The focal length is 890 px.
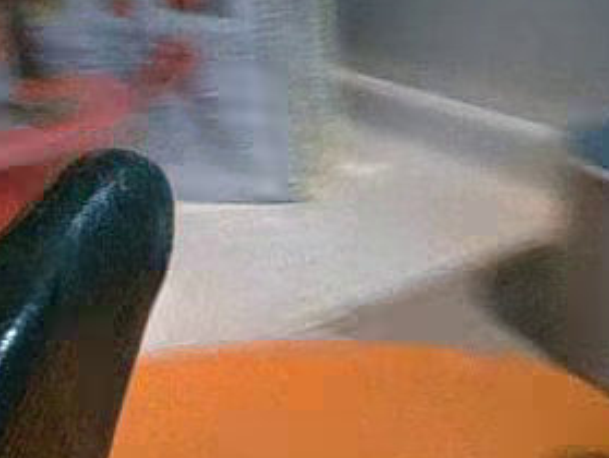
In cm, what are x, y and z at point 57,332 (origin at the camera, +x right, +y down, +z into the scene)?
(-2.0, 0.8, 7.2)

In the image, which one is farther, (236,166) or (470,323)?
(236,166)

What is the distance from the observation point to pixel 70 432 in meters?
0.077

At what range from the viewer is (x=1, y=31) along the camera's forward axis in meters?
0.368

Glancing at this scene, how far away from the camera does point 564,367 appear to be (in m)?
0.313

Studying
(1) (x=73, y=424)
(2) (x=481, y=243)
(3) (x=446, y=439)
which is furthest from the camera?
(2) (x=481, y=243)

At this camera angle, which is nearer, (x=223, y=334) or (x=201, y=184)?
(x=223, y=334)

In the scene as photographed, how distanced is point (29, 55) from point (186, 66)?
0.289ft

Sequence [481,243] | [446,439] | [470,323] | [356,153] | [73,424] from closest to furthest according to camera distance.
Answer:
[73,424] < [446,439] < [470,323] < [481,243] < [356,153]

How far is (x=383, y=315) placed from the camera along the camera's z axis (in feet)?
1.185

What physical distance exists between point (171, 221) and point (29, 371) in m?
0.038

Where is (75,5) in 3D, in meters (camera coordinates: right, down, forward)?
(-0.112, -0.111, 0.434)

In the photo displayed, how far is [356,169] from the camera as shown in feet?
1.662

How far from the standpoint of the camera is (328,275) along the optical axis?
1.296 feet

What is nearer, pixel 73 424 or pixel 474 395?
pixel 73 424

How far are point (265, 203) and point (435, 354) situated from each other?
0.191 metres

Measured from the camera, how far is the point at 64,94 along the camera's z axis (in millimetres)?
379

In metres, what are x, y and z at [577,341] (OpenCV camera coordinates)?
(0.094, 0.039, 0.300)

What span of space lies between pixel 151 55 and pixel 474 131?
0.593ft

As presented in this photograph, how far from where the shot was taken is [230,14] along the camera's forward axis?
0.413 metres

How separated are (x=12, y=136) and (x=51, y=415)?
0.280 metres

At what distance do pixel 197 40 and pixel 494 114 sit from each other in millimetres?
168

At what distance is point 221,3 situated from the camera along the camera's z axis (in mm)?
411
